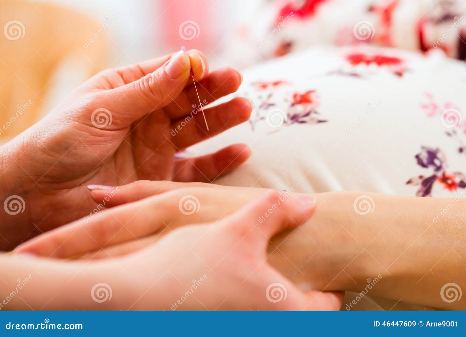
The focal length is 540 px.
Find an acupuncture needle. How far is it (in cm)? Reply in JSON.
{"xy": [197, 92], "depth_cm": 34.2}
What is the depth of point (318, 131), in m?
0.32
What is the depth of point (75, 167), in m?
0.32
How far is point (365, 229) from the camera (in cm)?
27.5
